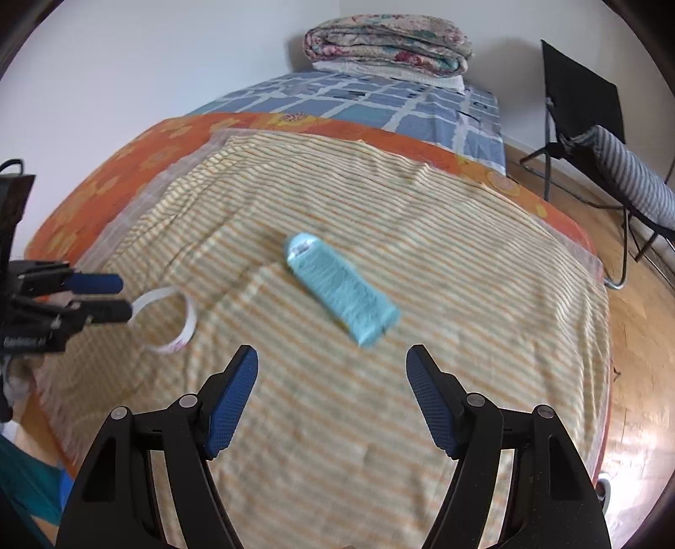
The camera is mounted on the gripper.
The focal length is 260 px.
| depth to the point at (194, 297) | 0.193 metres |
| spatial distance the point at (194, 297) to the light blue tube at (342, 287) | 0.121 metres |
| depth at the light blue tube at (342, 287) | 0.186 metres |
| nearest pick (the point at (287, 191), the point at (322, 280)) | The point at (322, 280) |
